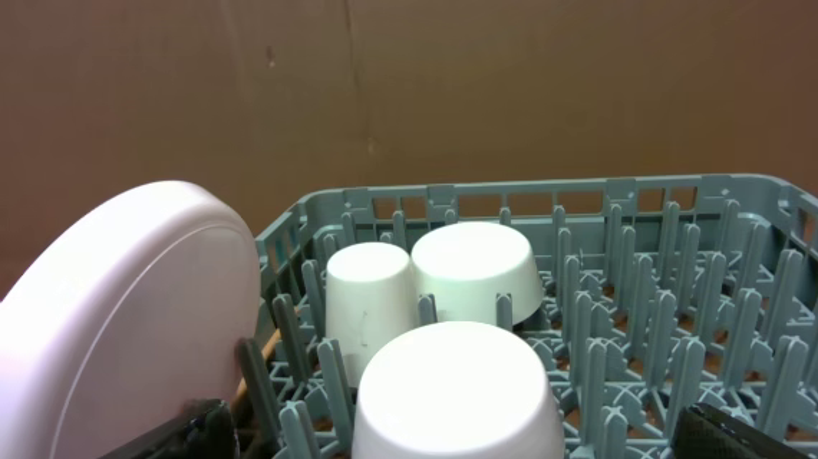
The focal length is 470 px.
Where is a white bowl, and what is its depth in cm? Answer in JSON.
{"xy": [457, 451], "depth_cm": 20.0}
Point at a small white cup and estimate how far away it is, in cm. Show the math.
Location: (370, 294)
Opposite edges: (326, 314), (418, 314)
Apparent size = 418 − 326 = 92 px
Physical size ≈ 6.1 cm
Distance = focal length × physical size ÷ apparent size = 470 × 6.1 ÷ 92 = 31.2 cm
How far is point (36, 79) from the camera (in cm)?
57.2
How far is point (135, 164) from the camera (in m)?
0.612
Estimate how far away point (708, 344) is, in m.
0.363
